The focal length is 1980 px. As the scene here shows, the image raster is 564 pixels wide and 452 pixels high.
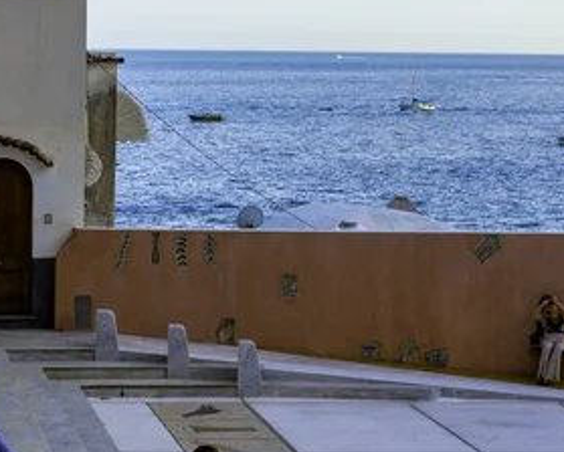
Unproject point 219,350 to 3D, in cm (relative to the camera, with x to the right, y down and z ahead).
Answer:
(-77, 153, 2446)

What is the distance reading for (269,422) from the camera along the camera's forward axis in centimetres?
2119

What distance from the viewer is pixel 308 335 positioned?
83.5 ft

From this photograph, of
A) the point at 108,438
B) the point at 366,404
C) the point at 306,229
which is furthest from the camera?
the point at 306,229

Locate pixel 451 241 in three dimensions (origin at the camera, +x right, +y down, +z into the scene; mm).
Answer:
(2192, 196, 25544)

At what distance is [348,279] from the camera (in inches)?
1003

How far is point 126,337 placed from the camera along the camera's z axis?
971 inches

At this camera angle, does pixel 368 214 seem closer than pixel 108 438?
No

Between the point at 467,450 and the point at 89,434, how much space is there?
12.7 feet

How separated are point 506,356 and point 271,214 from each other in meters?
7.70

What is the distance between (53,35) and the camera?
973 inches

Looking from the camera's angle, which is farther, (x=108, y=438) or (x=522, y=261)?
(x=522, y=261)

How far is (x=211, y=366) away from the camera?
912 inches

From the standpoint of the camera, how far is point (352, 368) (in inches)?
963

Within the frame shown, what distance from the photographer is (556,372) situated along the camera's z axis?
82.5ft

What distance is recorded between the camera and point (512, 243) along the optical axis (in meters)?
25.4

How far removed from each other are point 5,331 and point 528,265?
265 inches

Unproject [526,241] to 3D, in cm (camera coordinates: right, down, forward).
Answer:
(315, 20, 2543)

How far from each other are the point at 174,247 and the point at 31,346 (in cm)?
261

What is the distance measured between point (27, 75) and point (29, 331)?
3.18 m

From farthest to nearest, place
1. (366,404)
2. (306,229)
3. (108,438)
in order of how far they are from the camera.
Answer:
(306,229)
(366,404)
(108,438)

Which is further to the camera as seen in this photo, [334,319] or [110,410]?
[334,319]

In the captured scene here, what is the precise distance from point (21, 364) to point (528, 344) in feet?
22.8
